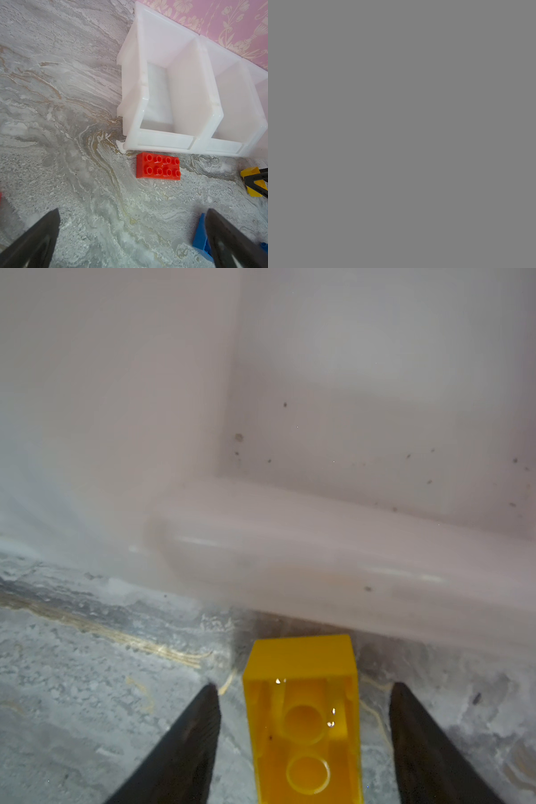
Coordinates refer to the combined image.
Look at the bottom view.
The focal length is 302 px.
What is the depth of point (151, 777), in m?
0.061
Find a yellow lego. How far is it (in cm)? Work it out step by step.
Location: (302, 731)
Edges: (248, 724), (359, 718)
Size in pixels = sqrt((359 - 248)^2 + (724 - 718)^2) = 111 px
Physical size ≈ 3.1 cm
Distance from the camera = focal length * physical size / size in pixels = 302 * 3.1 / 111 = 8.4 cm
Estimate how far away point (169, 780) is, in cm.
6.2
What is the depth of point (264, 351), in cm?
8.8
